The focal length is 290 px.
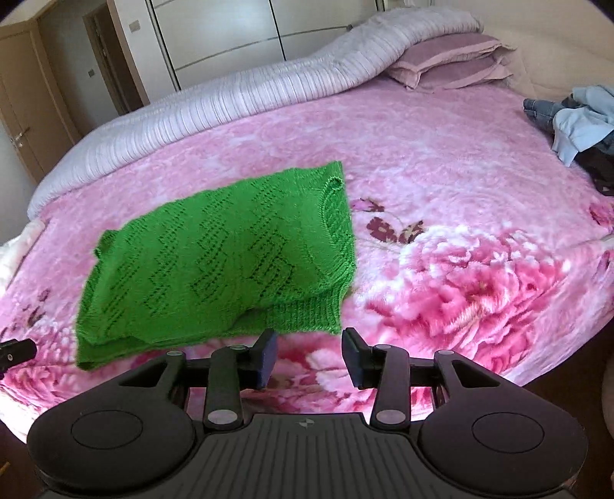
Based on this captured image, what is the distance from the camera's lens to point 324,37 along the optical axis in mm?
1533

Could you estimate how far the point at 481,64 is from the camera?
2.088 feet

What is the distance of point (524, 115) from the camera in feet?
1.63

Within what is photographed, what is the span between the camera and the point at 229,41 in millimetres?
1425

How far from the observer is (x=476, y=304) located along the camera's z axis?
23.5 centimetres

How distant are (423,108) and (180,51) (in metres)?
1.74

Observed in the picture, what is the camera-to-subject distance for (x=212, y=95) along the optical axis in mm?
766

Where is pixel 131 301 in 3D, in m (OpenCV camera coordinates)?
(-0.206, 0.040, 0.288)

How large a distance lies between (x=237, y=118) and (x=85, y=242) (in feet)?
1.88

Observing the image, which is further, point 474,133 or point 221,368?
point 474,133

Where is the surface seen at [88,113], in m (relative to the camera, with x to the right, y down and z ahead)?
(-1.929, -1.362, 1.688)

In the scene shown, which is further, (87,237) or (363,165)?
(87,237)

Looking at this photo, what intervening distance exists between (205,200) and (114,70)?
248.5cm

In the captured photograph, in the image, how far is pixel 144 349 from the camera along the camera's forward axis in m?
0.26

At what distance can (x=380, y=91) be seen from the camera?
74.7 cm

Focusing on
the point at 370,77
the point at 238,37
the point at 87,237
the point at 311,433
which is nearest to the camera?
the point at 311,433

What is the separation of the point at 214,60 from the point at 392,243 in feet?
6.45

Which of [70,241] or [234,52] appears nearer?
[70,241]

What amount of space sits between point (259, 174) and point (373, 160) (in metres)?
0.21

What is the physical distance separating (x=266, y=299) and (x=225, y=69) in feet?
6.49

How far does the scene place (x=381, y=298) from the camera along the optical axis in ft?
0.84

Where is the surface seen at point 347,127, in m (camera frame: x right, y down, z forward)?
(0.091, -0.314, 0.583)

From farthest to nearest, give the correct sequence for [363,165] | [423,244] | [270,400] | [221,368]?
1. [363,165]
2. [423,244]
3. [270,400]
4. [221,368]
